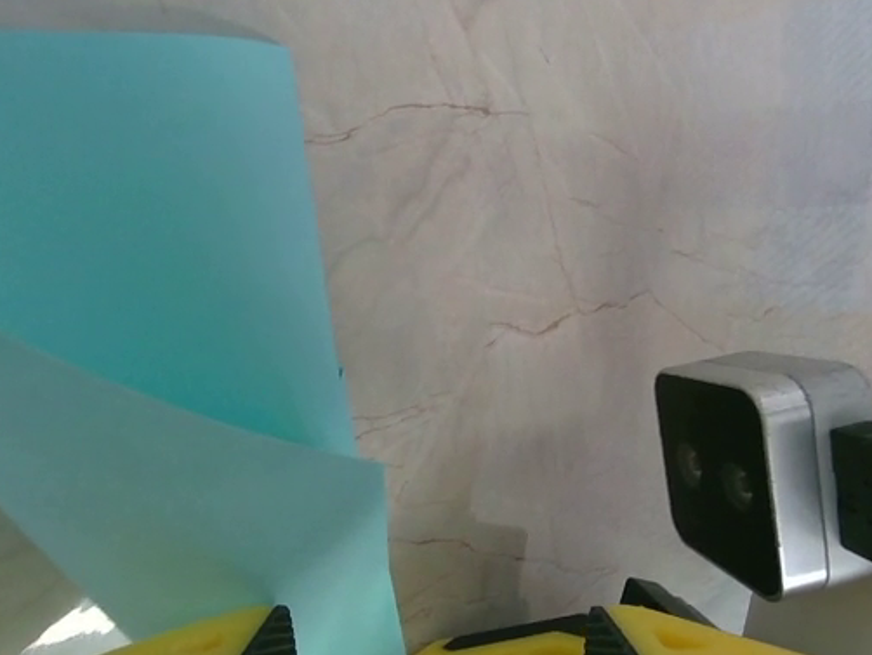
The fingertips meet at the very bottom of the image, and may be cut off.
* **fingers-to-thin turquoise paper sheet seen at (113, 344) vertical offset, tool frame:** Up by 35 mm.
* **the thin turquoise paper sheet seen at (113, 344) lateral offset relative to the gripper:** Left by 46 mm.
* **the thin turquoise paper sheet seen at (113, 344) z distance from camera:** 96 mm.
